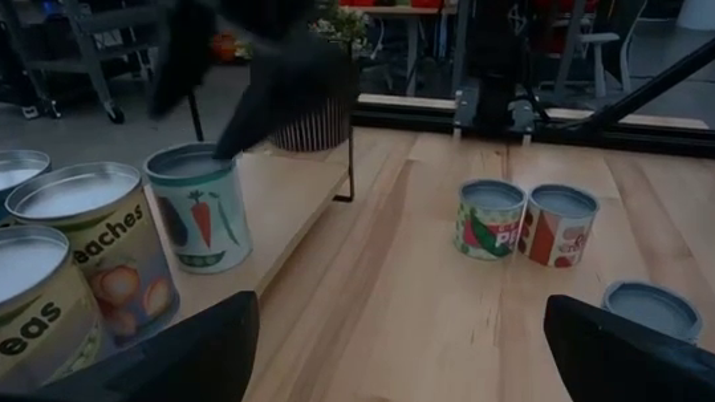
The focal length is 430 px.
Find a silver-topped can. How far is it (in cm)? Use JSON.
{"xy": [85, 199], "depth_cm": 23.8}
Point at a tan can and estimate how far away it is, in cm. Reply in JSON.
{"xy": [23, 317], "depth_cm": 17.4}
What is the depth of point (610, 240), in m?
0.45
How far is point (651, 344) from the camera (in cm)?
7.7
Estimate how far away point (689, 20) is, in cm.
399.0
